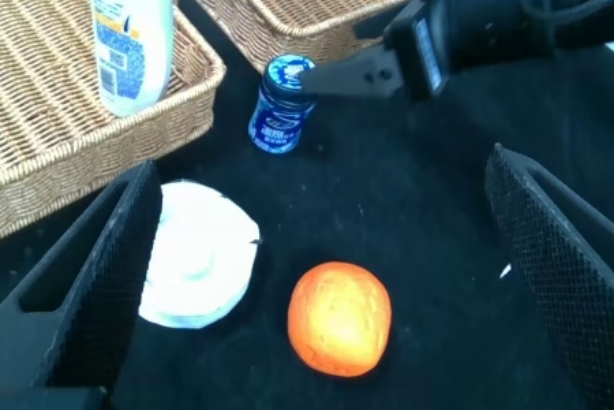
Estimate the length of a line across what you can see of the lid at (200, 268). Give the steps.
Real span ≈ 10.1 cm
Opposite edges: (189, 328), (215, 190)
Span in the image = √((215 − 189)² + (328 − 190)²) = 140 px
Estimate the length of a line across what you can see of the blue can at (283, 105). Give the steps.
Real span ≈ 9.1 cm
Opposite edges: (270, 153), (298, 56)
Span in the image = √((298 − 270)² + (153 − 56)²) = 101 px
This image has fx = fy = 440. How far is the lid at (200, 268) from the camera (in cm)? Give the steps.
Depth = focal length × real span ÷ span in the image = 440 × 10.1 ÷ 140 = 31.7 cm
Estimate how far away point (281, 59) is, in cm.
36.4
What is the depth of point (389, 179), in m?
0.432
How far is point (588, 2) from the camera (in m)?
0.215
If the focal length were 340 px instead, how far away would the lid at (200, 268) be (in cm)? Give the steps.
Depth = focal length × real span ÷ span in the image = 340 × 10.1 ÷ 140 = 24.5 cm
